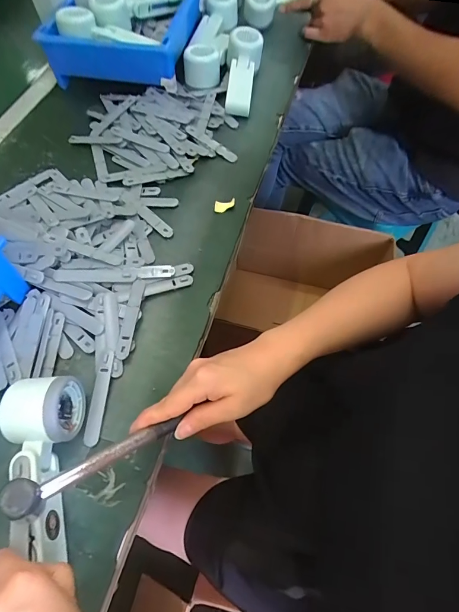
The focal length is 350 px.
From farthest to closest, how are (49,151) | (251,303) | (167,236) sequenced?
1. (251,303)
2. (49,151)
3. (167,236)

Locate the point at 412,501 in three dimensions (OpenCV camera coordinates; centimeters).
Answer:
(16.1, 17.3, 30.8)

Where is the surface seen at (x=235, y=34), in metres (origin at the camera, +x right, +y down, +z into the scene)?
(0.009, -0.443, 0.567)

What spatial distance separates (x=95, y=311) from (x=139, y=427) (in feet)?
0.501

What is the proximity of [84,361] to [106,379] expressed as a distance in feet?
0.124

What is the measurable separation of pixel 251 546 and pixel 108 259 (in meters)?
0.365

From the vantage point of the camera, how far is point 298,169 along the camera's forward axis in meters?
0.821

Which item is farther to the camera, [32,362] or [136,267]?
[136,267]

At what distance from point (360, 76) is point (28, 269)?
0.797 meters

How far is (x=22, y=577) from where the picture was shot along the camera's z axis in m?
0.213

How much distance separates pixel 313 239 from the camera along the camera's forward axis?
0.763m

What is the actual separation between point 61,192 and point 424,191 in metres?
0.670

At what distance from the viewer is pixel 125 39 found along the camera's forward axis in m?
0.518

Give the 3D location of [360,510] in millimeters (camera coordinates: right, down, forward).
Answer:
(122, 190, 325)

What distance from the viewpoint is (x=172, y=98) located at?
0.549 meters

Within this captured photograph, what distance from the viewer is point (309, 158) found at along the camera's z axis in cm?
80.3

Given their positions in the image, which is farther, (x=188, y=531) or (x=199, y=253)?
(x=188, y=531)

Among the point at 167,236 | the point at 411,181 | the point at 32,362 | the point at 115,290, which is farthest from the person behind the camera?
the point at 411,181

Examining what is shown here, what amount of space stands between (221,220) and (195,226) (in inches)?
1.45

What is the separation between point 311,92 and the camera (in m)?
0.772

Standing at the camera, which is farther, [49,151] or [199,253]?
[49,151]

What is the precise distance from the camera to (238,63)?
0.566 metres

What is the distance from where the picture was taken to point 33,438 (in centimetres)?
30.6
